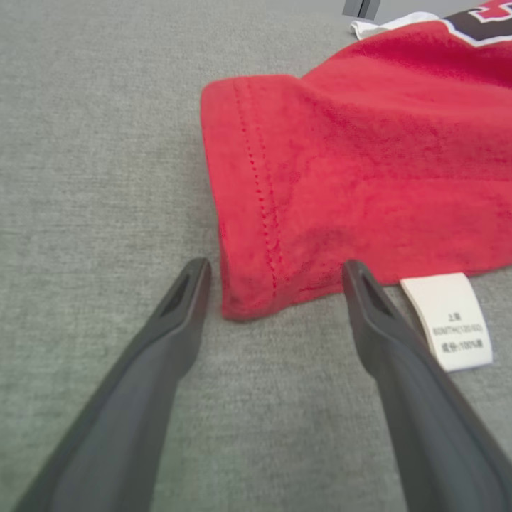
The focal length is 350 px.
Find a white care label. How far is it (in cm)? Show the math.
Location: (449, 319)
Endpoints: (432, 276), (473, 367)
Apparent span = √((473 − 432)² + (367 − 276)²) = 100 px
Real span ≈ 3.2 cm
Depth = focal length × real span ÷ apparent span = 350 × 3.2 ÷ 100 = 11.2 cm
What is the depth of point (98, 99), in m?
0.16
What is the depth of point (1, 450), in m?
0.08
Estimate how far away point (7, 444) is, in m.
0.08
